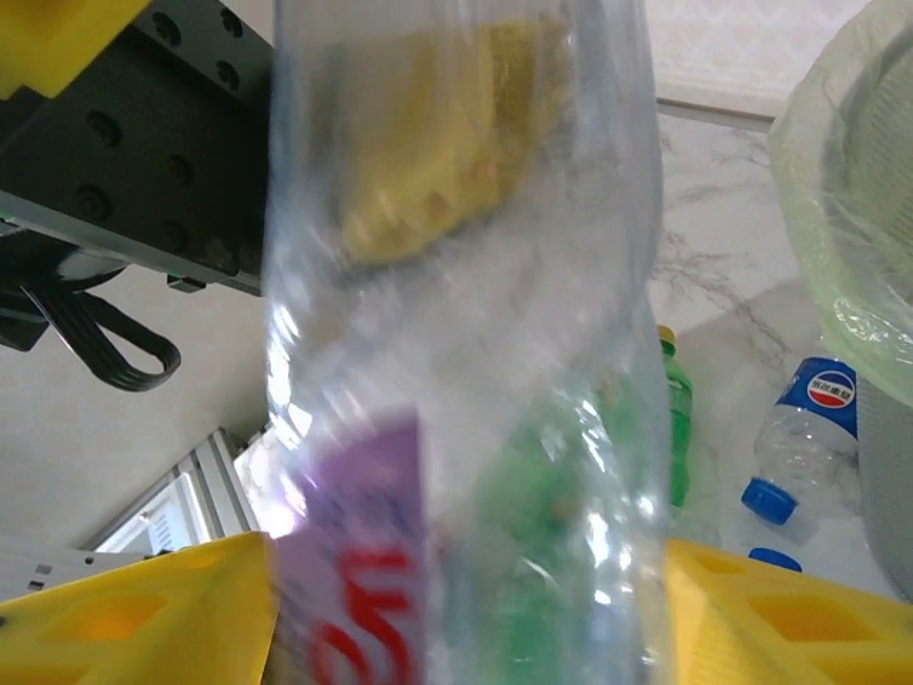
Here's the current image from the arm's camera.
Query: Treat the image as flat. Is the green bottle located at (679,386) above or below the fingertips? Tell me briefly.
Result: In the image, the green bottle located at (679,386) is above the fingertips.
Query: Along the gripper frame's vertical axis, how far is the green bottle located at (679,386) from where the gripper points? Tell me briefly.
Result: It's 13.5 cm down in the gripper's frame.
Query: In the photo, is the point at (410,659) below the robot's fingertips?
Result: Yes.
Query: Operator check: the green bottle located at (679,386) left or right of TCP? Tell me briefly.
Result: I'm going with right.
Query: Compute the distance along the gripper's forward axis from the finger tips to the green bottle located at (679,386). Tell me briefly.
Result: 31.1 cm.
